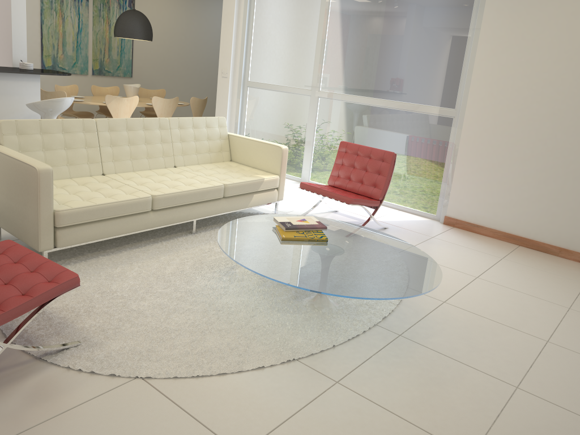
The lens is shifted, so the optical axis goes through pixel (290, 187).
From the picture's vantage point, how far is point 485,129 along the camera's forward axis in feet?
17.2

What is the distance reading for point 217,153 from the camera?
17.9 feet

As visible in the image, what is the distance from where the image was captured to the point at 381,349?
2937mm

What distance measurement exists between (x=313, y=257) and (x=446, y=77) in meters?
3.29

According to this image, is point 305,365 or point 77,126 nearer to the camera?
point 305,365

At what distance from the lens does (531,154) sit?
16.4ft

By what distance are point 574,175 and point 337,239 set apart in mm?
2746

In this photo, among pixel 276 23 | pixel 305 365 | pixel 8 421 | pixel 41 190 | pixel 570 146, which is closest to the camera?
pixel 8 421

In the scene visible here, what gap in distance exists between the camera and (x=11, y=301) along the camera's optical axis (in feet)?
7.70

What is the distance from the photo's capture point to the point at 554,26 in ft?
15.5

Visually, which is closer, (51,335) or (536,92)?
(51,335)

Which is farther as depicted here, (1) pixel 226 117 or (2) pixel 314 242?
(1) pixel 226 117

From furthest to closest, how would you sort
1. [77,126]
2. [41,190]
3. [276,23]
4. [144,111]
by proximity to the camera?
[144,111] → [276,23] → [77,126] → [41,190]

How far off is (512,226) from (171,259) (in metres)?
3.49

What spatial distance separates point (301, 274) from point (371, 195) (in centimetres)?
240

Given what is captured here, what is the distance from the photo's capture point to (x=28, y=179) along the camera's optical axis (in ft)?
11.0

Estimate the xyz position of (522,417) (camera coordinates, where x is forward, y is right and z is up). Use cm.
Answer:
(245, 114, -112)

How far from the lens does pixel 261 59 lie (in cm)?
716

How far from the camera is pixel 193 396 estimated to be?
2.35 meters

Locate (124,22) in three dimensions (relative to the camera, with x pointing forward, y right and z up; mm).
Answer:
(7709, -2547, 2545)

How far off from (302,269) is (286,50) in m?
4.59

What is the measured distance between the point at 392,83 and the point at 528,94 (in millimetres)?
1527

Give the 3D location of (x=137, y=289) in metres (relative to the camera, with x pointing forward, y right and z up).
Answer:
(3.32, -1.01, -0.67)
